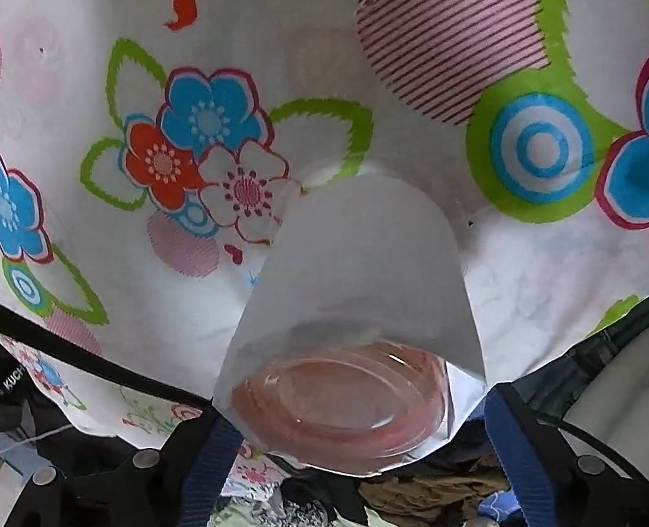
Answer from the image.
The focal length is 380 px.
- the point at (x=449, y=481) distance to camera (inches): 27
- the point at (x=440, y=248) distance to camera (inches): 4
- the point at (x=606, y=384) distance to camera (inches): 11
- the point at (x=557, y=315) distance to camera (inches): 6
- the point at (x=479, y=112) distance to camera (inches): 4
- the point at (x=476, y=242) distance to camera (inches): 5
